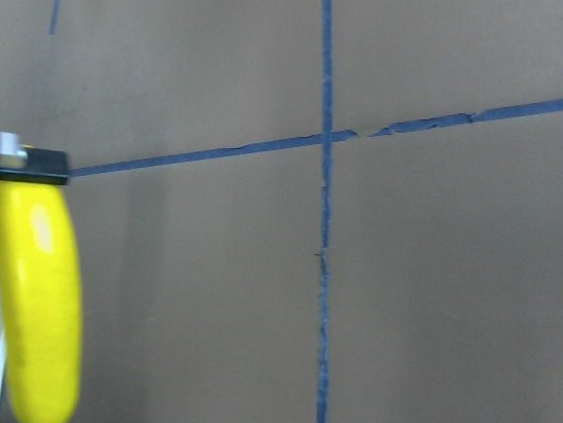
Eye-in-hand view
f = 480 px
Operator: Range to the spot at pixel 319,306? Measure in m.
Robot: approximately 0.416 meters
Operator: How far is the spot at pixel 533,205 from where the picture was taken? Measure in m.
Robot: approximately 0.360 meters
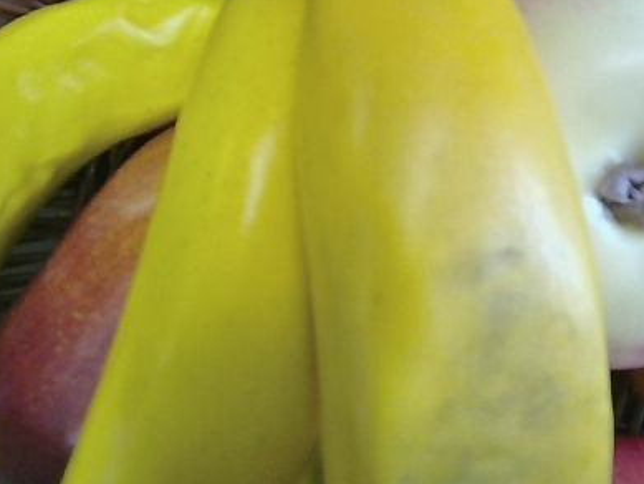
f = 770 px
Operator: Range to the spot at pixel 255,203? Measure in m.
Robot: approximately 0.122 meters
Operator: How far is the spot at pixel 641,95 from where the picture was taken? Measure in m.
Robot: approximately 0.121 meters
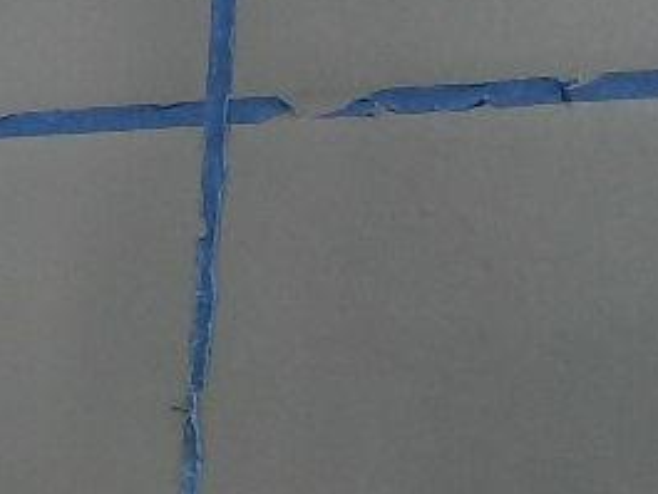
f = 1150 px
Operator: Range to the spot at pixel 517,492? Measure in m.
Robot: approximately 0.363 meters
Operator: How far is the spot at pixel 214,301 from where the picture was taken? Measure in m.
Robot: approximately 0.410 meters
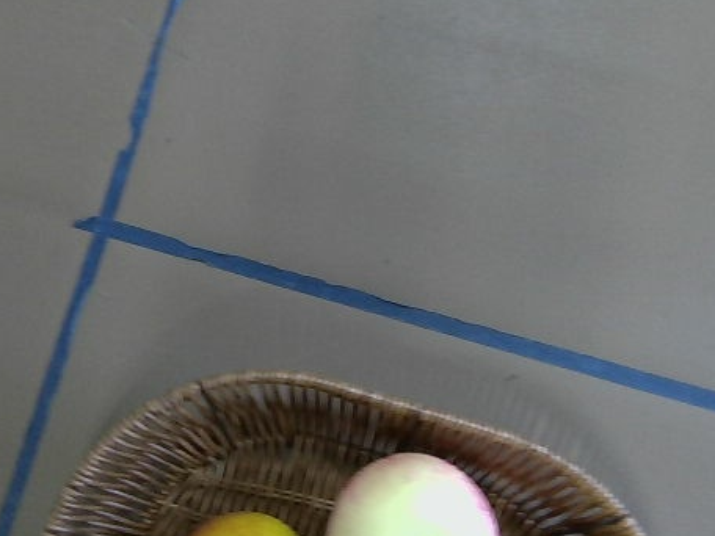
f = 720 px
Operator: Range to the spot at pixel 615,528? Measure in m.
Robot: approximately 0.339 meters
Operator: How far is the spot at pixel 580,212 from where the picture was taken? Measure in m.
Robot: approximately 0.396 meters
